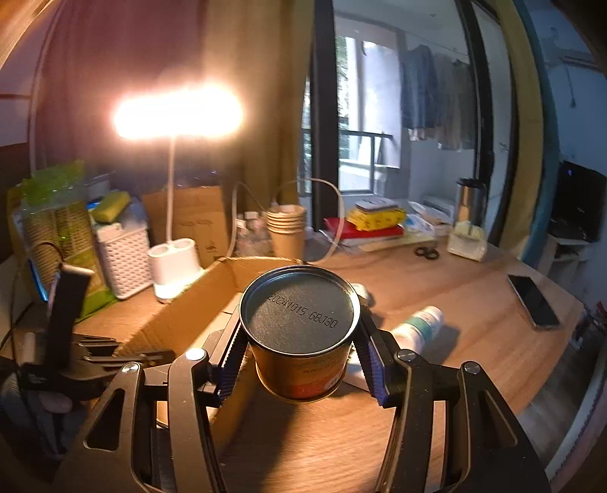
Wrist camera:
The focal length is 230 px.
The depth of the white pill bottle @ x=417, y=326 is 23.2 cm.
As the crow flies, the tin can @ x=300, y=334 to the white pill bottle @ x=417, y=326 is 20.0 cm.
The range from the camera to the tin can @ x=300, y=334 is 9.3 cm.
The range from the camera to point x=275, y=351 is 8.5 cm.
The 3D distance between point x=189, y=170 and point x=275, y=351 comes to 48.7 cm.
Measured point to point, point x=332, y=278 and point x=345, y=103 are 286.2 cm apart.
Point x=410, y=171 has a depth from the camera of 214.8 cm.
